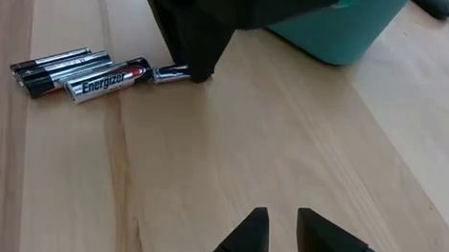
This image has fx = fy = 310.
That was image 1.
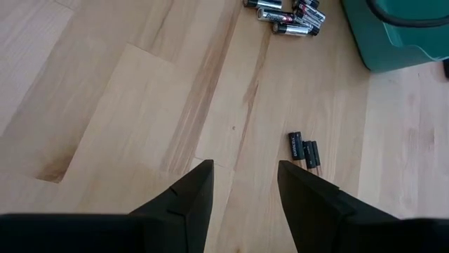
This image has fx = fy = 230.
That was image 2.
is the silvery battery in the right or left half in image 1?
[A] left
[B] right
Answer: A
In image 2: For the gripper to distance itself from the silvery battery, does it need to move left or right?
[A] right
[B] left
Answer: B
